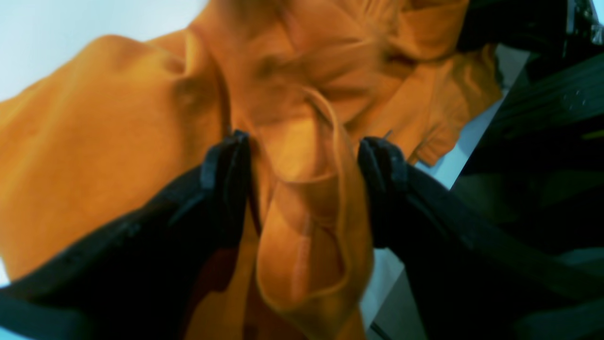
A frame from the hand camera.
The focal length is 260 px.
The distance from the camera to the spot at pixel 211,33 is 13.6 cm.
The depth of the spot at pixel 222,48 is 13.7 cm.
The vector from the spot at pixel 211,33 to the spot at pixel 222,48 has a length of 0.9 cm.
